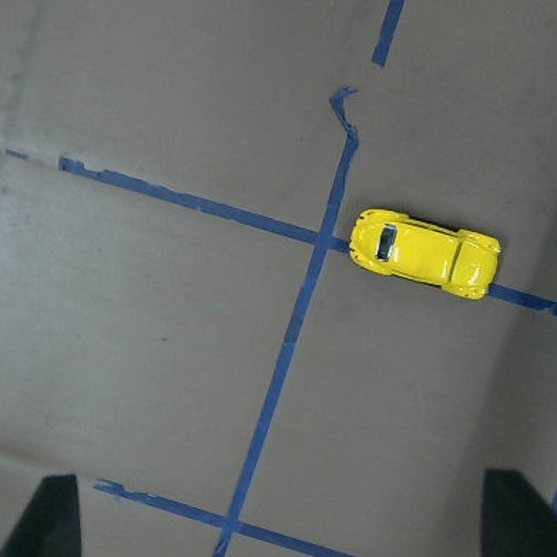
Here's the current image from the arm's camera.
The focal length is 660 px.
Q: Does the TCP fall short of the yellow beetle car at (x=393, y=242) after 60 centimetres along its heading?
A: No
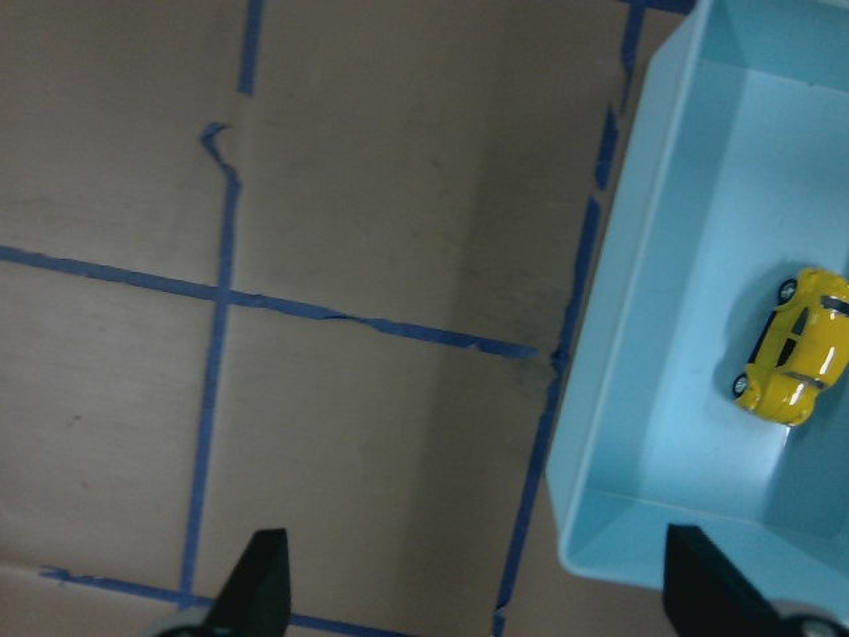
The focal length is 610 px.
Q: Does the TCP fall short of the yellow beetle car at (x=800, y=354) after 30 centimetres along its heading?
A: No
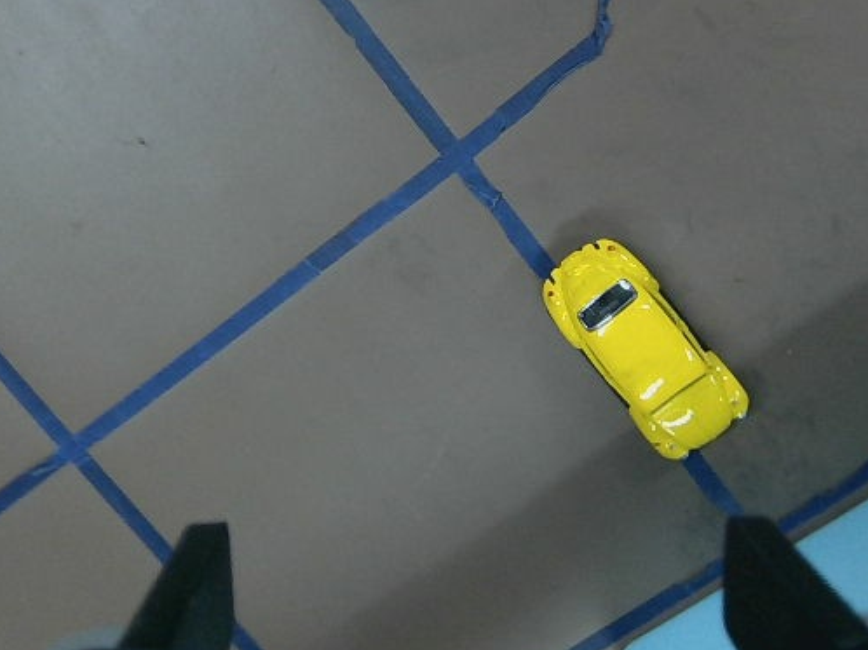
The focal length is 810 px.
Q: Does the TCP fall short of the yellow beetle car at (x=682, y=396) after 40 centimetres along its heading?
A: No
